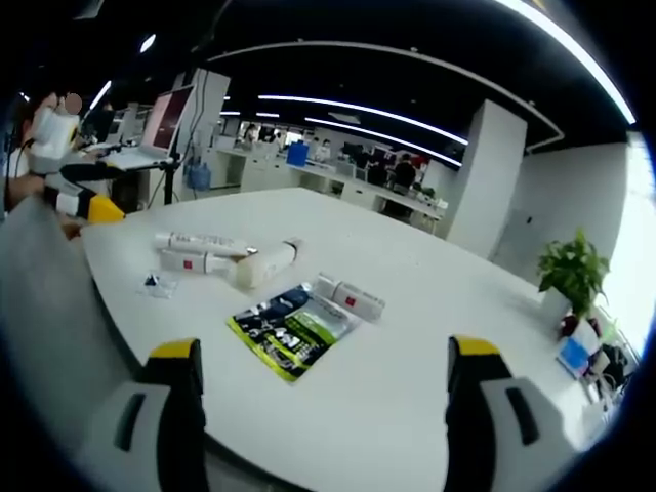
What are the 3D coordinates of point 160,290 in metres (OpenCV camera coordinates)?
(-0.236, 0.066, 0.237)

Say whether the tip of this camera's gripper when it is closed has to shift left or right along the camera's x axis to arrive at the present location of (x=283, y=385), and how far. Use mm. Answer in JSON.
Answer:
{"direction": "left", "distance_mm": 54}

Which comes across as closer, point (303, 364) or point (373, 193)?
point (303, 364)

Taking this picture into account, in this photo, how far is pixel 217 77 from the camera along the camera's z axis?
10.523 ft

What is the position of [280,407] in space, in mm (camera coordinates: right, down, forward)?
(-43, 155, 158)

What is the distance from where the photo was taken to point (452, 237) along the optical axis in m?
2.400

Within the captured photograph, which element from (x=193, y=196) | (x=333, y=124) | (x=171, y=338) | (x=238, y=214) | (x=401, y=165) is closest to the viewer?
(x=171, y=338)

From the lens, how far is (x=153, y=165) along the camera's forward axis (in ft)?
1.407

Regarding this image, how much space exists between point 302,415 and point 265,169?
300.0cm

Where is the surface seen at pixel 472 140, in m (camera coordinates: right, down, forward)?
(1.975, -1.391, 2.155)

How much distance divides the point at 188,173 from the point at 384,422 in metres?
3.924

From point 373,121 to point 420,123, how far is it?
1466mm

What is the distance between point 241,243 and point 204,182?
11.172 ft

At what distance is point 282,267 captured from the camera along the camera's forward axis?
37.3 cm

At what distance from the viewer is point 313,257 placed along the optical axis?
1.539 ft

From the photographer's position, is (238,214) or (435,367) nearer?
(435,367)

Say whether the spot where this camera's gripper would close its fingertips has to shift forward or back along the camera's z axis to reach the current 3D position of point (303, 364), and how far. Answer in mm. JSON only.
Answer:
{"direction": "forward", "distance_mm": 86}

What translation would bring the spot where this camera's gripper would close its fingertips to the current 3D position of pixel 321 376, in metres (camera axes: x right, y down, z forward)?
(-0.016, 0.091, 0.078)

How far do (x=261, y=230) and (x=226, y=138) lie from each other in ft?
11.718

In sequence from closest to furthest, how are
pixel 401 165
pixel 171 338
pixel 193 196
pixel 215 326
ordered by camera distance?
pixel 171 338
pixel 215 326
pixel 193 196
pixel 401 165

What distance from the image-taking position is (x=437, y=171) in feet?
15.398

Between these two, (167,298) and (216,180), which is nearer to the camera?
(167,298)

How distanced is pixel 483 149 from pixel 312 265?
271.9 centimetres

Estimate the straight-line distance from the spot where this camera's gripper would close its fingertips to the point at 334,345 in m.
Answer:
0.147

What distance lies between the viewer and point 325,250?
1.715 feet

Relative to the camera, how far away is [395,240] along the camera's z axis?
2.518 ft

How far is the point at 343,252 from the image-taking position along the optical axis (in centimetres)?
53.7
